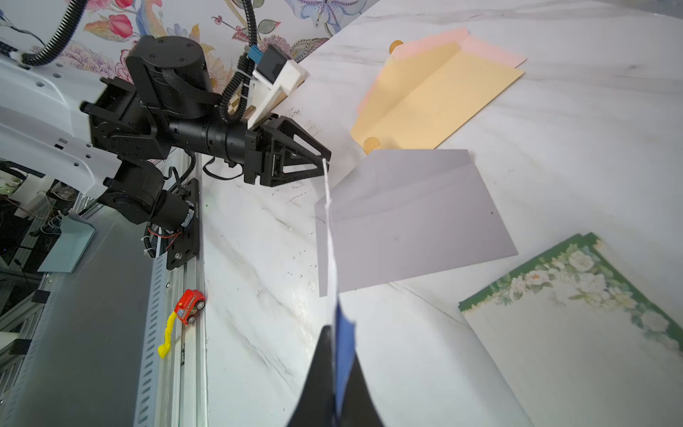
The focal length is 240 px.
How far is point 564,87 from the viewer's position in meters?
0.294

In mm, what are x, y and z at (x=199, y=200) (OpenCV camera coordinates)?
(-293, -9, 524)

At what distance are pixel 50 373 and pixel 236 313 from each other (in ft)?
1.510

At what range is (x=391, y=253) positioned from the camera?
0.290m

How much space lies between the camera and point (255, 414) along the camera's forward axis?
272mm

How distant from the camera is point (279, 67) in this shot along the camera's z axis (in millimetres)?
262

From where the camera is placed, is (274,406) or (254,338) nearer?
(274,406)

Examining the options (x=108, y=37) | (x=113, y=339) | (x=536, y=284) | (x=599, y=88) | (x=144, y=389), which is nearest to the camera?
(x=536, y=284)

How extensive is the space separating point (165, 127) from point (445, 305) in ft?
1.197

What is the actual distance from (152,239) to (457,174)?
0.600 m

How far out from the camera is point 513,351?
0.669 feet

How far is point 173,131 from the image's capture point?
0.287 m

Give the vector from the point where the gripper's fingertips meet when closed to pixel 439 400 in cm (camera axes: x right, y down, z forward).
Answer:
(9.4, 11.1, 11.6)

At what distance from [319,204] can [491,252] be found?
0.228 m

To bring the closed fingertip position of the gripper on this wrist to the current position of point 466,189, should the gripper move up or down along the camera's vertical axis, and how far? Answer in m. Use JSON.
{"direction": "up", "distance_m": 0.068}

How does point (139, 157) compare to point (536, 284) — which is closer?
point (536, 284)

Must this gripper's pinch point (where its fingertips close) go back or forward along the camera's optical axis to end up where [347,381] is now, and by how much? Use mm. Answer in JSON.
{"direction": "back", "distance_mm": 28}

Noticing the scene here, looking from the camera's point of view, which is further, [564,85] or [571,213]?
[564,85]

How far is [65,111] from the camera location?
0.833 ft

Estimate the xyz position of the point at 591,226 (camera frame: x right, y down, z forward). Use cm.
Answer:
(24.2, 1.9, 22.3)

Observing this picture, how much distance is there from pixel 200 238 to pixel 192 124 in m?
0.248

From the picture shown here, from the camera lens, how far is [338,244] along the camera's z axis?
0.326 meters

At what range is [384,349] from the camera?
0.247 metres

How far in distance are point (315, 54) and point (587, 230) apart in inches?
23.71

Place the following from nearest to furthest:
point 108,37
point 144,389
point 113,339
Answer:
point 144,389 < point 113,339 < point 108,37

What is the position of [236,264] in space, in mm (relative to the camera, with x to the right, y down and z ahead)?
(-158, 90, 390)

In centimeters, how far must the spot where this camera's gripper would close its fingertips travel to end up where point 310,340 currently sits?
21.5
